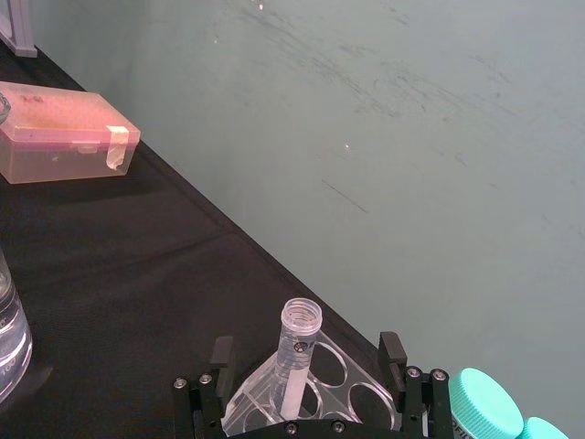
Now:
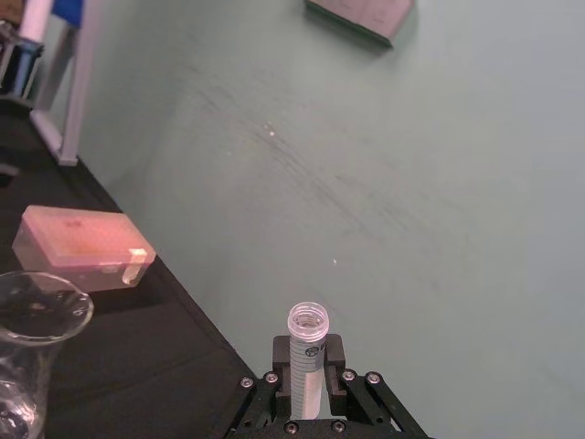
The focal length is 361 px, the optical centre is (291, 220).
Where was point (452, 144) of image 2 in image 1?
out of view
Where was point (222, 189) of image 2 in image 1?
[214, 84]
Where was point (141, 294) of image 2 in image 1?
[133, 183]
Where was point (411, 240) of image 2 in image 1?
[431, 109]
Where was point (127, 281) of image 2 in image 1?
[113, 166]
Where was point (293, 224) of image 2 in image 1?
[297, 111]
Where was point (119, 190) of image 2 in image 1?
hidden
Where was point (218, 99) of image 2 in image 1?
out of view
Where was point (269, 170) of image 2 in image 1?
[263, 53]
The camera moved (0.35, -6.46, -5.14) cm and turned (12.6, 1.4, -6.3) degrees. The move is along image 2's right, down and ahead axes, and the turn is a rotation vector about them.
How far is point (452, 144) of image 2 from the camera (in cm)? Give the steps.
Match in image 1: out of view, so can't triangulate
Depth by eye ≈ 66.7 cm
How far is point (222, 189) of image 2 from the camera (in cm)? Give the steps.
Match in image 1: (214, 84)
Lens distortion: small
Corrected for the turn = (214, 84) rotated by (-12.6, -1.4, 6.3) degrees = (220, 161)
Shift in y = 161 - 189 = -28 px
Pixels from centre = 161 - 220 = -59 px
Depth = (focal length × move down - pixels from centre × move ahead) / shift = (361 × (-6.46) - (-59) × (-5.14)) / (-28) = (-2332.06 - 303.26) / (-28) = -2635.32 / (-28) = 94.1 cm
